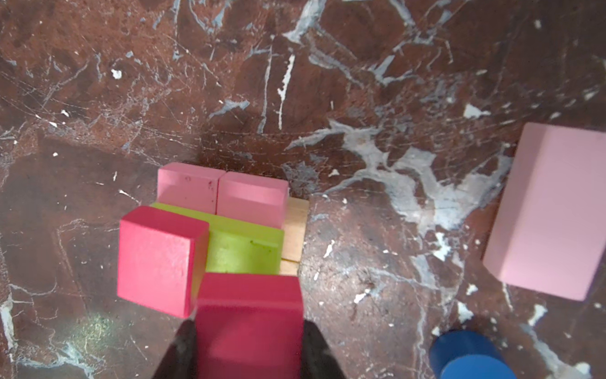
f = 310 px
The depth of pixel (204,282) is 9.1 cm.
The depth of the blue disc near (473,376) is 15.8 cm.
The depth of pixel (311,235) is 16.3 cm.
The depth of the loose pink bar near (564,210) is 13.7 cm.
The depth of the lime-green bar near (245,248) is 11.8 cm.
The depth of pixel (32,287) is 18.8 cm.
